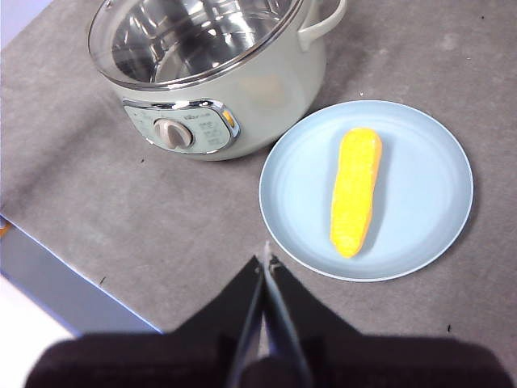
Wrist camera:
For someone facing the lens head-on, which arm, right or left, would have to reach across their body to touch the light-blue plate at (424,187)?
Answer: Right.
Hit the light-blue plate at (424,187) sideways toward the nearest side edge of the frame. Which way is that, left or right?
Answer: Right.
